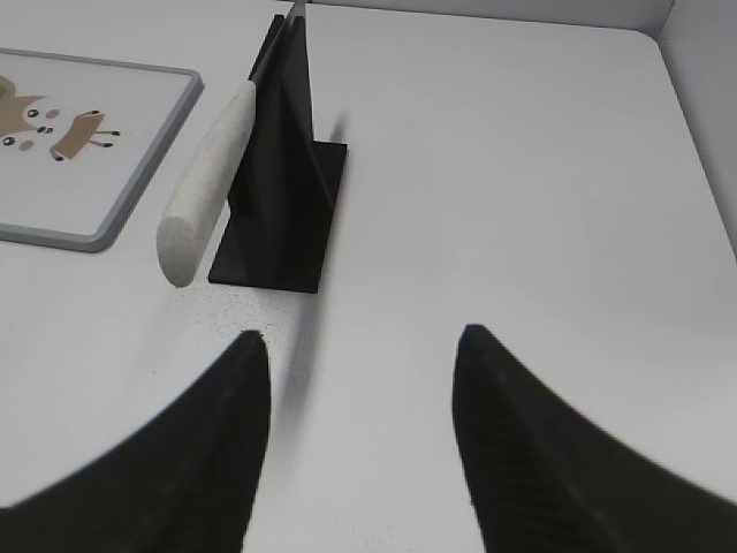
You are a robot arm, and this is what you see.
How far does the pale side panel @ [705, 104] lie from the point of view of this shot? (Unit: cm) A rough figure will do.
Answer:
I'd say 51 cm.
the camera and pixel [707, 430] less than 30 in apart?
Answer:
Yes.
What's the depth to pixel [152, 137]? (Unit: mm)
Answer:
Roughly 491 mm.
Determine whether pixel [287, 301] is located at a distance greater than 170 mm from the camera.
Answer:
Yes.
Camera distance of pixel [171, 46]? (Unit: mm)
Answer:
I'd estimate 585 mm.
